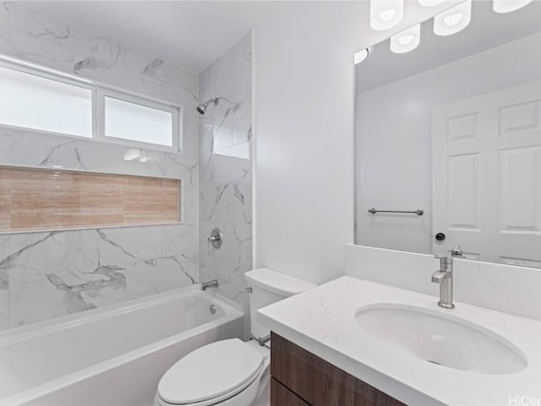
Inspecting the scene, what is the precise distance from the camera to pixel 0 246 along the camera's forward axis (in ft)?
5.37

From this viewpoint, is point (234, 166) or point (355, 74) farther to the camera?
point (234, 166)

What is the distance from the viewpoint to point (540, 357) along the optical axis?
0.53m

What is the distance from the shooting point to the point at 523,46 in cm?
77

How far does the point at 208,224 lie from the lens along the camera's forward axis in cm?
232

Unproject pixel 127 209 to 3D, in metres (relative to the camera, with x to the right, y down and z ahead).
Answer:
(-1.17, 0.06, 2.15)

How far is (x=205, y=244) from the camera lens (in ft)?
7.76

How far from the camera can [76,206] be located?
1.90 metres

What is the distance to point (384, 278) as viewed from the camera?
104cm

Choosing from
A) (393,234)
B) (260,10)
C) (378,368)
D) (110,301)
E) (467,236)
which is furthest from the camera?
(110,301)

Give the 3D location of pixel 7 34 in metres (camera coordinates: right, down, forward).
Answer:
(-1.64, -1.05, 1.66)

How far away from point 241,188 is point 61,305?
147 cm

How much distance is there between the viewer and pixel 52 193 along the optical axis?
182 cm

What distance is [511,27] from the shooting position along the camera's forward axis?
789 mm

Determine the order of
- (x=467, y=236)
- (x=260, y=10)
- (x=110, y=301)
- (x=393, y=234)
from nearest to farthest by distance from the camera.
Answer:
(x=467, y=236), (x=393, y=234), (x=260, y=10), (x=110, y=301)

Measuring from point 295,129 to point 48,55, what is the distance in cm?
177

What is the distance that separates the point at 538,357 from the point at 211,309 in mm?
1953

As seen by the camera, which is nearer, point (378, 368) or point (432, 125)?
point (378, 368)

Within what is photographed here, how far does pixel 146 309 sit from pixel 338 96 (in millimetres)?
2094

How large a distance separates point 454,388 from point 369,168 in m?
0.87

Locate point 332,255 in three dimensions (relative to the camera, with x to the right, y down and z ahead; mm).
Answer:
(325, 273, 1297)

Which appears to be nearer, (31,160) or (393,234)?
(393,234)

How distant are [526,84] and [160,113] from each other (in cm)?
244
